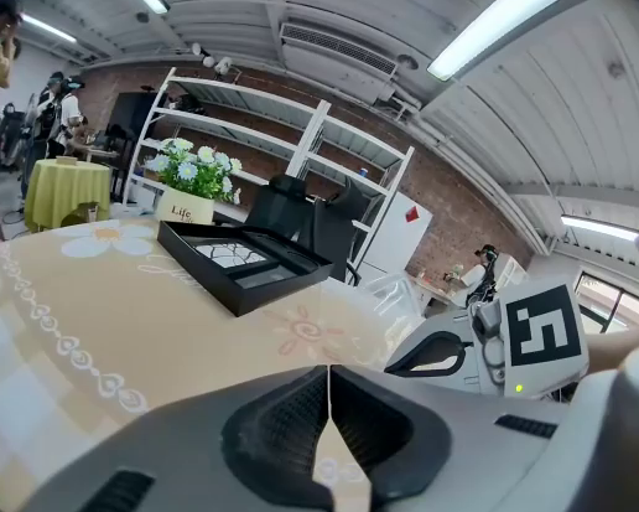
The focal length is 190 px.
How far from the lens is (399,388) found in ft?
0.212

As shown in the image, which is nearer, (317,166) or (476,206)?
(317,166)

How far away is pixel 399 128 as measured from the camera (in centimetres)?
221.9

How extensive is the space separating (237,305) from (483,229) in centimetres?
371.8

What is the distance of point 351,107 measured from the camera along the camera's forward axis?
215.5 cm

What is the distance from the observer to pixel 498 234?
254.5 cm

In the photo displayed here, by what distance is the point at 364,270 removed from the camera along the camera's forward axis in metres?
2.033

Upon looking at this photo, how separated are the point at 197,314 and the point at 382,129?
2884 mm

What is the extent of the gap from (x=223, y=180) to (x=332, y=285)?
0.345m

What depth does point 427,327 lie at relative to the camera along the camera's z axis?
180 millimetres

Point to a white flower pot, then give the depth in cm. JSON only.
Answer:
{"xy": [185, 207], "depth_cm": 33.4}

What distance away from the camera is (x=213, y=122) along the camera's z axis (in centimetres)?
160.8

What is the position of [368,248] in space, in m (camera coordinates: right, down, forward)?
(0.524, -0.084, 1.968)

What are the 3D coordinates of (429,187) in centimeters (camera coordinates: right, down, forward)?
(156.4, -101.4, 241.0)

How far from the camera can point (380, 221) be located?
1893 millimetres

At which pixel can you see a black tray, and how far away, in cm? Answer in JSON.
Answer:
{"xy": [239, 285], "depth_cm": 19.0}

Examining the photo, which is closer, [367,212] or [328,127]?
[328,127]

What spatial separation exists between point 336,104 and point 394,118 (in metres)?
0.771

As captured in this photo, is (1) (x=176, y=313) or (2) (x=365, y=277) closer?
(1) (x=176, y=313)
